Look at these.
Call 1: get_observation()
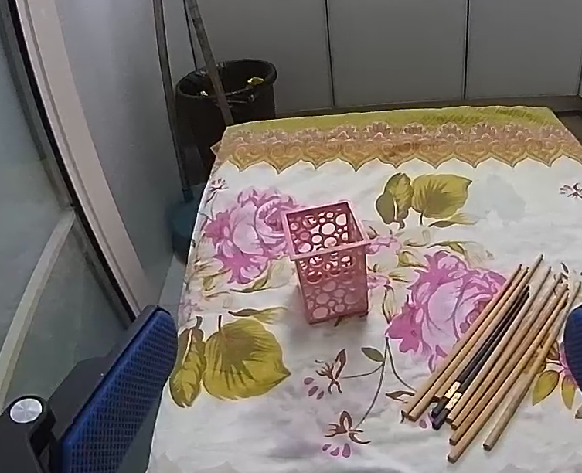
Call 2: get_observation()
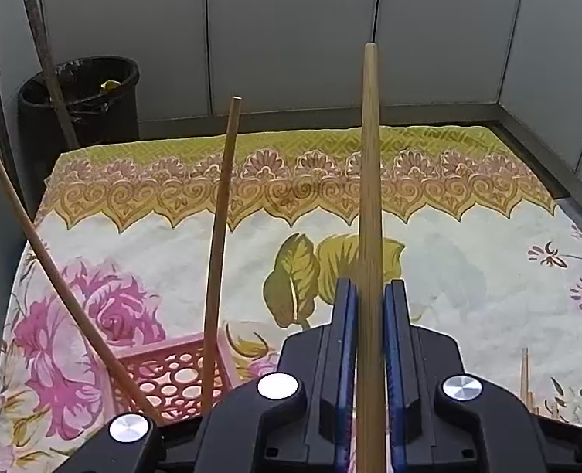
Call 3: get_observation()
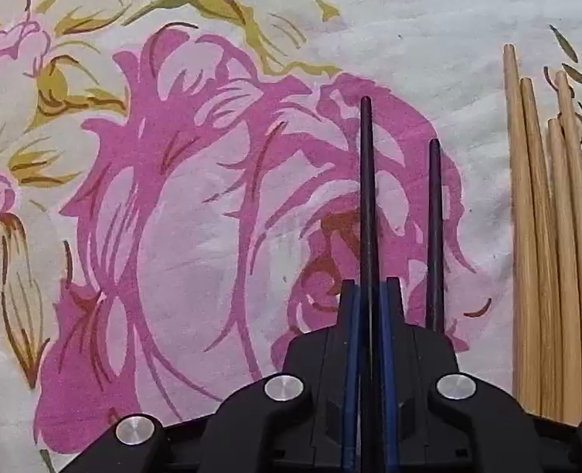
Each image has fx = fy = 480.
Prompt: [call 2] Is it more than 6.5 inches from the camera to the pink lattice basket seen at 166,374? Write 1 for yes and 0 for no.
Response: 1

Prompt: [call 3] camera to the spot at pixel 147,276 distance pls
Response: About 5.3 inches.

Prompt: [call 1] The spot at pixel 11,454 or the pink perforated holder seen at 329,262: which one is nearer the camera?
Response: The spot at pixel 11,454 is the nearer one.

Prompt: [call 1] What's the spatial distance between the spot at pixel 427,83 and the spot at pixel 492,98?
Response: I'd say 8.9 inches.

